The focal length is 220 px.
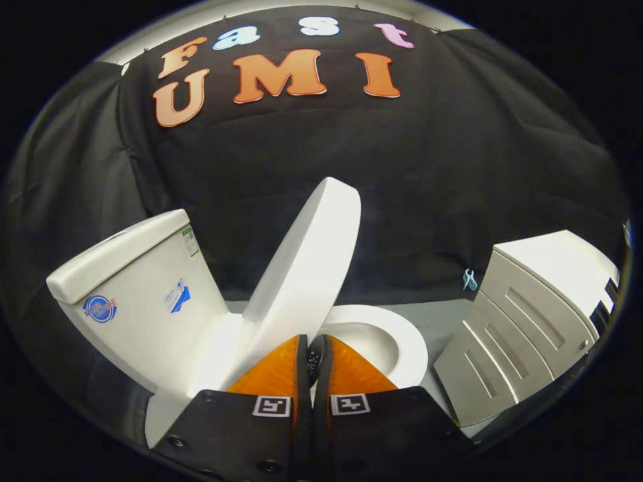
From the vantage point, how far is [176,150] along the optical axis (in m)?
0.782

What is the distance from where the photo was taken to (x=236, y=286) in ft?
3.528

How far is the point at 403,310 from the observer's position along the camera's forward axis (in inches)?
32.22

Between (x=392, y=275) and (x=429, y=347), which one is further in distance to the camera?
(x=392, y=275)

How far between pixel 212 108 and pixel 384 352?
3.902 feet

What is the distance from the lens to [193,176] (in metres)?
0.841

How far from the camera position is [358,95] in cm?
70.7

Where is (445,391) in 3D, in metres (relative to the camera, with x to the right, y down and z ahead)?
(0.391, 0.519, 0.426)

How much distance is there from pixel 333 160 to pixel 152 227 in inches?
28.58

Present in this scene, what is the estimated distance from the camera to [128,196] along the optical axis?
76.9cm

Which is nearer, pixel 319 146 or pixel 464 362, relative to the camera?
pixel 464 362

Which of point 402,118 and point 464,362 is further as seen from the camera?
point 402,118

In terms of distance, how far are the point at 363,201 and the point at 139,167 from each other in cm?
116.2

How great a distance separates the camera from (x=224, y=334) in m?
0.423

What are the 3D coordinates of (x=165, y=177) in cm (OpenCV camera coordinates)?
(-75.8, -37.0, 83.9)

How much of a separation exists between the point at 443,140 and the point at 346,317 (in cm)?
92.7

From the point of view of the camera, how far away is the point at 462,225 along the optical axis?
932 millimetres

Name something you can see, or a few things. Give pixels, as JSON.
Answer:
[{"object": "tank bore blue stickers", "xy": [100, 308]}, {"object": "cabinet", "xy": [536, 314]}]
